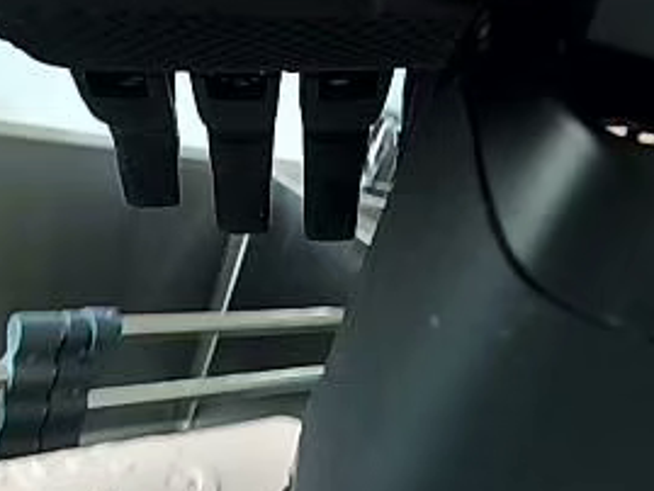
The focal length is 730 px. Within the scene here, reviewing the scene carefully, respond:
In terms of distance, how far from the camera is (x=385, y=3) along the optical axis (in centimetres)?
6.0

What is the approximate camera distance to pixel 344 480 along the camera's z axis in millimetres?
68

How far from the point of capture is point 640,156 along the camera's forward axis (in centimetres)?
4.9

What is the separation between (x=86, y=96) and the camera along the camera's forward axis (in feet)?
0.357

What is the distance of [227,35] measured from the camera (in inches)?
3.00

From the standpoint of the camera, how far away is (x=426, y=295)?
0.191ft

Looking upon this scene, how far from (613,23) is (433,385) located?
0.030m

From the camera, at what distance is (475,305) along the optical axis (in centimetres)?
5.5

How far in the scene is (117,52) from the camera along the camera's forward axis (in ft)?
0.258

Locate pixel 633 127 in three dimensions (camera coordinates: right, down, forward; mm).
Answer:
(21, -8, 52)

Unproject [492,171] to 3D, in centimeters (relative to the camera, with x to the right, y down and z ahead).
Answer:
(1.2, -0.5, 5.4)

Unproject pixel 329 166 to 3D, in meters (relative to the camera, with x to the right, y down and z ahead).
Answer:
(0.000, -0.018, 0.168)

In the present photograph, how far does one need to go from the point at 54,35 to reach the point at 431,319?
0.048 meters

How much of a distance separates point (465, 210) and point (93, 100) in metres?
0.074

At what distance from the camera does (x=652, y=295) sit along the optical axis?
0.052 meters
